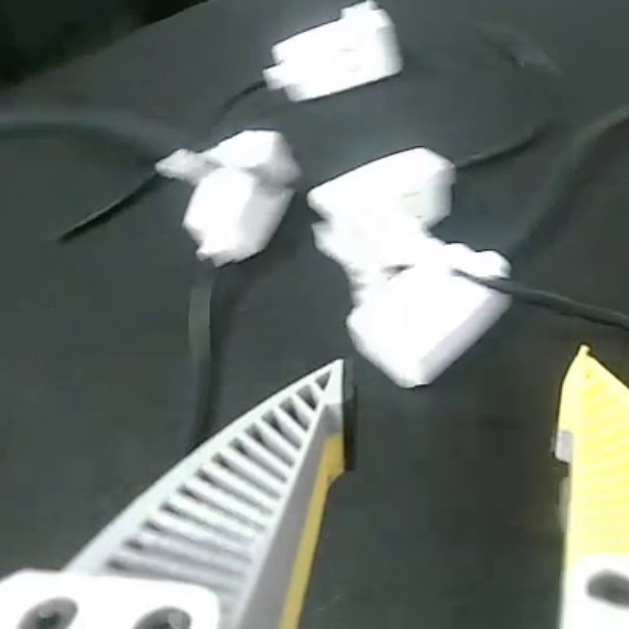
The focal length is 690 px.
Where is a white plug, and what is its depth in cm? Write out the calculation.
Pixel: (339, 55)
Endpoints: (321, 27), (342, 90)
Span in pixels = √((342 - 321)² + (90 - 27)²) = 66 px
Actual span ≈ 3.3 cm
Distance from the camera = focal length × actual span / span in pixels = 690 × 3.3 / 66 = 34.5 cm
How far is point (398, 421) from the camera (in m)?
0.236
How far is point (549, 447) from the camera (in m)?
0.223
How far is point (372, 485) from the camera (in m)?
0.224
